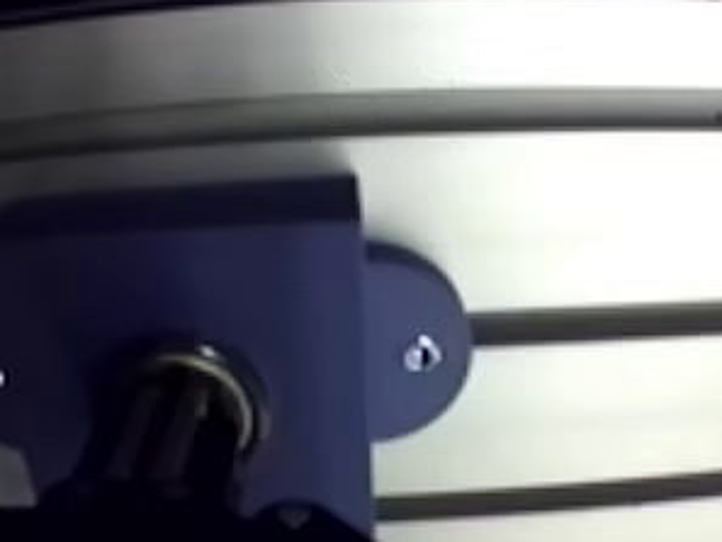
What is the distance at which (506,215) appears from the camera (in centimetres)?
19.4

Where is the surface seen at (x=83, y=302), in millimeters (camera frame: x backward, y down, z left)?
(-172, 6, 53)

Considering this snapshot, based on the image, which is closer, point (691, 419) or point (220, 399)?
point (220, 399)

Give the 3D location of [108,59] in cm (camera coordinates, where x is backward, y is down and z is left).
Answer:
(-17.7, -4.2, 5.0)

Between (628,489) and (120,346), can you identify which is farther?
(628,489)

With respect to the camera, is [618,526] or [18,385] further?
[618,526]

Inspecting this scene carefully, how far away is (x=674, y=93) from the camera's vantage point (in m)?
0.188

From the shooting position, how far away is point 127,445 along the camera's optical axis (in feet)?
0.500

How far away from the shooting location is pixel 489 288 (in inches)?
7.93

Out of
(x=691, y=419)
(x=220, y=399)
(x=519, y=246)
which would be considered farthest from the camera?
(x=691, y=419)

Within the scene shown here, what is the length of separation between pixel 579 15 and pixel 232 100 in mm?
71

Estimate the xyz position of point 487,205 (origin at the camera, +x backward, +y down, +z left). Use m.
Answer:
(-0.194, -0.014, -0.026)

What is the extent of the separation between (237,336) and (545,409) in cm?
8.1

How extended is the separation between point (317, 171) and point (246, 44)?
3.0 centimetres

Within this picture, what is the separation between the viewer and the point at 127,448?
151 millimetres

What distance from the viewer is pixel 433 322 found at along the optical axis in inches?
7.68

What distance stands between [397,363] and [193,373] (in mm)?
46

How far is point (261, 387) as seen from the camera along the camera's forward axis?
17.8 centimetres

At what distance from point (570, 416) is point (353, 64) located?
0.098 meters

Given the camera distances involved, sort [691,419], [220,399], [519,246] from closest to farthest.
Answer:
[220,399] → [519,246] → [691,419]

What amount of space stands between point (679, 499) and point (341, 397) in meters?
0.108

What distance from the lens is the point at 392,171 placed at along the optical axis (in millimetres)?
190

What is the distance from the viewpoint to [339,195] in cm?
17.8
